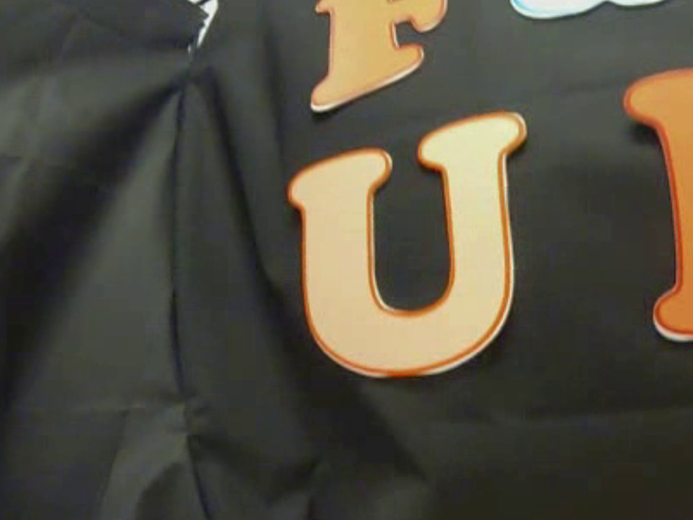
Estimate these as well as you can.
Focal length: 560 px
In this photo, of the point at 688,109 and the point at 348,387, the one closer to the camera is the point at 688,109.
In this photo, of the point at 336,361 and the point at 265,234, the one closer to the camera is the point at 336,361.
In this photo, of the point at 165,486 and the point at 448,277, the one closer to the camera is the point at 448,277.
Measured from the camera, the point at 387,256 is 25 in away.
